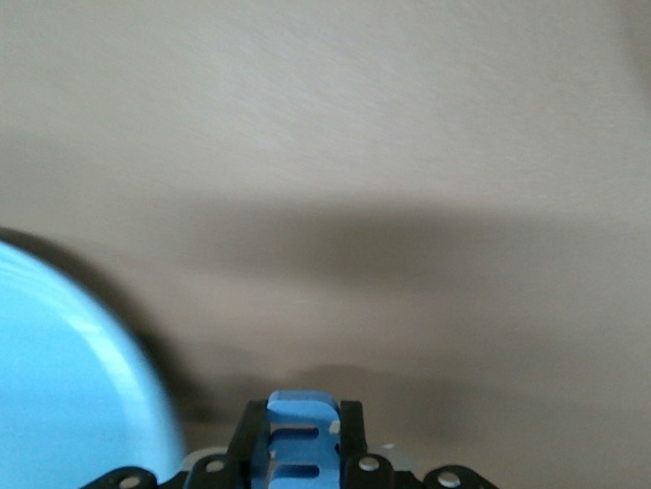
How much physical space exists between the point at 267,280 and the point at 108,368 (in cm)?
7.5

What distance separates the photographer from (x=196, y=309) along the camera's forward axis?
7.63 inches

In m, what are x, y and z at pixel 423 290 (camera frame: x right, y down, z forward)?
(0.040, 0.019, 0.188)

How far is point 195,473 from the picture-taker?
0.372 feet

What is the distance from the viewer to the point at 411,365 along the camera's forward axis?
194 mm

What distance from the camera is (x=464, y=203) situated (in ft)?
0.595

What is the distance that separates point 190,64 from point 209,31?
0.046 feet

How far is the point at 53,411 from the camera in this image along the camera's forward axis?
198 millimetres

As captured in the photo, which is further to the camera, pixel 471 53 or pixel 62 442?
pixel 62 442

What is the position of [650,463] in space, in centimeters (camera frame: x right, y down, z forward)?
(13.9, 9.4, 19.5)

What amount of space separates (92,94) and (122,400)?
0.405ft

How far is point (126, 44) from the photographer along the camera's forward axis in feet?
0.585

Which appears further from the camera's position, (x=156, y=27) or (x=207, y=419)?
(x=207, y=419)

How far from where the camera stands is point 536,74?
0.172 metres

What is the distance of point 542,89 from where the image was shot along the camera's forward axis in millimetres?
173

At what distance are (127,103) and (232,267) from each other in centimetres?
7.5

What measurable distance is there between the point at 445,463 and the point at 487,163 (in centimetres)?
12.8

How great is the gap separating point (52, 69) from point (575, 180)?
20.6 cm

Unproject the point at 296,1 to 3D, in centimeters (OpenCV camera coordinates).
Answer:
(-1.1, -8.9, 17.3)

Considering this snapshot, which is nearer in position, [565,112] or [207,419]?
[565,112]

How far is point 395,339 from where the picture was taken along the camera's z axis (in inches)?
7.57
